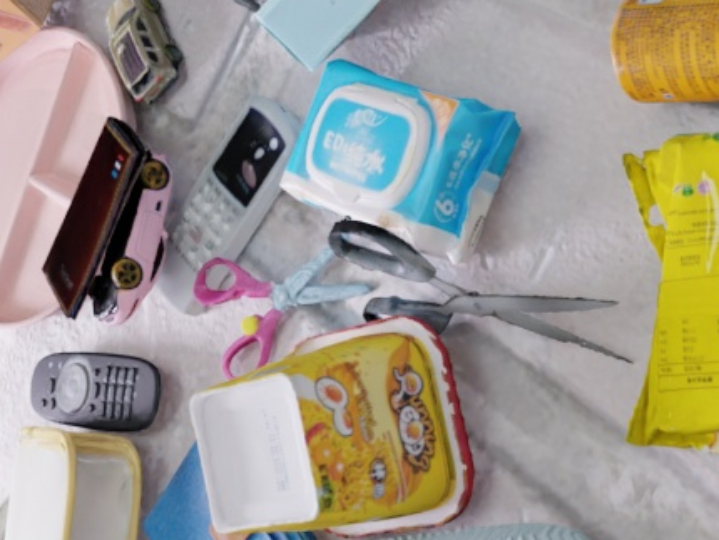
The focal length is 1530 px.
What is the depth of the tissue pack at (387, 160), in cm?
87.7
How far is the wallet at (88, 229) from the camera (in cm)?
102.7
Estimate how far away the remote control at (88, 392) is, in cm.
104.9
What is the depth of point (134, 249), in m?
0.994
